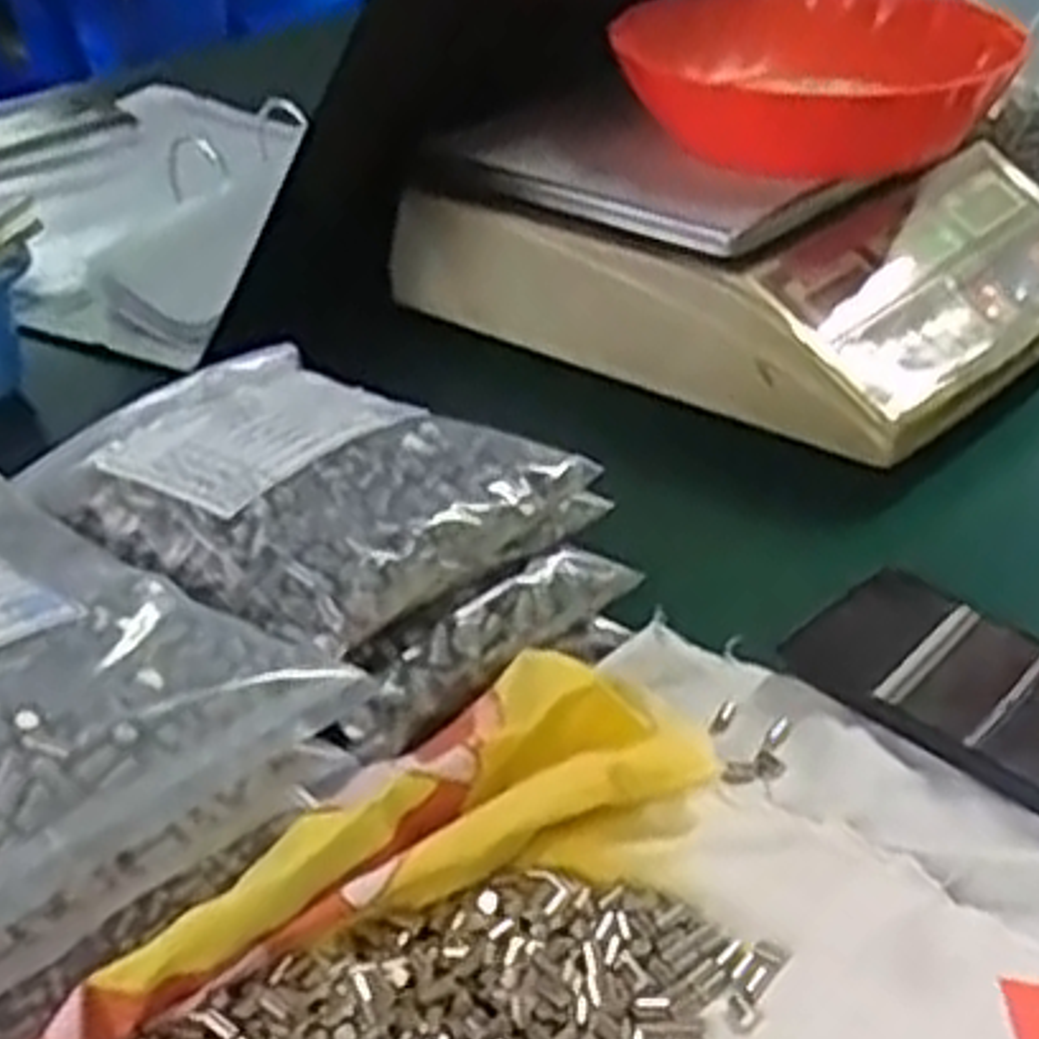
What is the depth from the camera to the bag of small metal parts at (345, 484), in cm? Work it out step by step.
Edge pixels: (16, 480), (606, 510)
Actual size across the view ≈ 21.5 cm
Size in the image = √((606 - 16)² + (510 - 480)²) = 591 px
Focal length ≈ 1460 px
Distance = focal length × actual size / size in the image = 1460 × 21.5 / 591 = 53.1 cm
